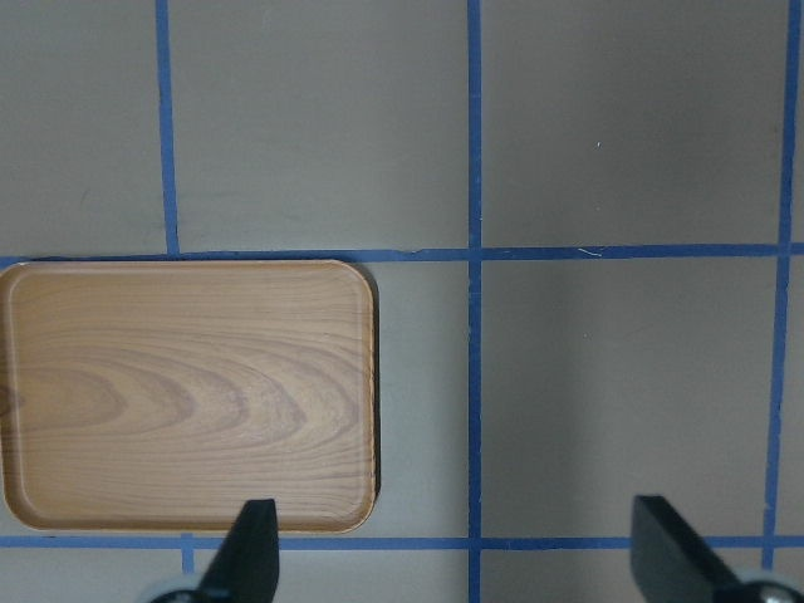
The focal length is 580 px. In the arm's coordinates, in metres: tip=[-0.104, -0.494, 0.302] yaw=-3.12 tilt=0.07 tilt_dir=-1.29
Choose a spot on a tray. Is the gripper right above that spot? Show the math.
Tray: pixel (173, 392)
Where the gripper would land: (431, 357)
Gap right in the image: about -0.214 m
Gap up in the image: about -0.024 m
Image right, in the arm's axes = (cos(yaw), sin(yaw)) = (cos(-3.12), sin(-3.12)) = (-1.000, -0.022)
Image up, in the arm's axes = (-sin(yaw), cos(yaw)) = (0.022, -1.000)
Move = gap right * image right + gap up * image up = -0.214 * (-1.000, -0.022) + (-0.024) * (0.022, -1.000) = (0.213, 0.029) m
Target = tip + move = (-0.104, -0.494) + (0.213, 0.029) = (0.109, -0.465) m
Distance to move = sqrt(0.213^2 + 0.029^2) = 0.215 m
Lined up (within 0.02 m)? 0.215 >= 0.02, so no
